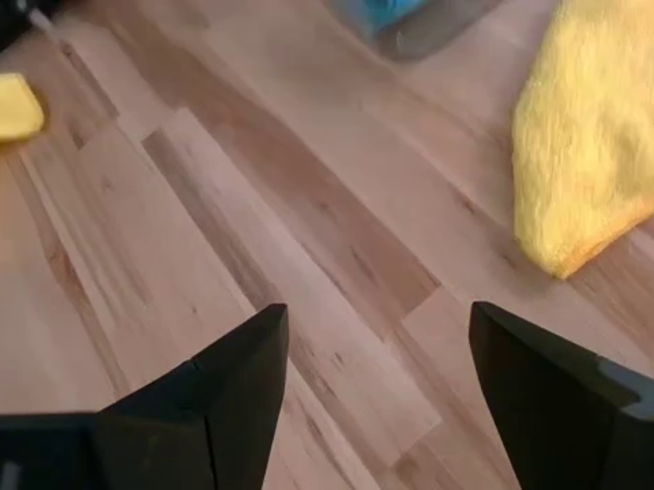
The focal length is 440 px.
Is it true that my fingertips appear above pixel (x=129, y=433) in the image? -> Yes.
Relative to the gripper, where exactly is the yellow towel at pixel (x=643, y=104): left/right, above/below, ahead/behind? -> Right by 13.7 cm, then up by 4.6 cm, then forward by 13.1 cm.
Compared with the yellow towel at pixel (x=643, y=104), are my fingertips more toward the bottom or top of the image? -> Bottom.
